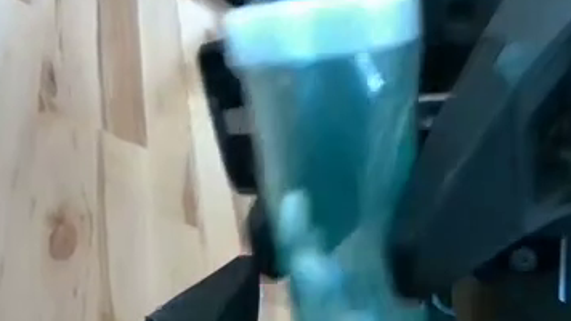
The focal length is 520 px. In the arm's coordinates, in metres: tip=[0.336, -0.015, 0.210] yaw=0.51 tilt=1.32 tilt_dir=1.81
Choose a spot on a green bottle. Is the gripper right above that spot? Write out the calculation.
Green bottle: at (332, 204)
Where the gripper would land: (367, 282)
Gap right in the picture ≈ -0.026 m
Gap up in the picture ≈ -0.006 m, ignoring height (the point only appears above the landing spot because of the viewpoint)
Picture right, in the arm's axes = (cos(yaw), sin(yaw)) = (cos(0.51), sin(0.51)) = (0.873, 0.488)
Picture up, in the arm's axes = (-sin(yaw), cos(yaw)) = (-0.488, 0.873)
Move = gap right × picture right + gap up × picture up = -0.026 × (0.873, 0.488) + (-0.006) × (-0.488, 0.873) = (-0.020, -0.018) m
Goal = tip + move = (0.336, -0.015) + (-0.020, -0.018) = (0.316, -0.033) m
Length of the move = √((-0.020)² + (-0.018)²) = 0.027 m
Lined up (within 0.02 m)? 0.027 ≥ 0.02, so no
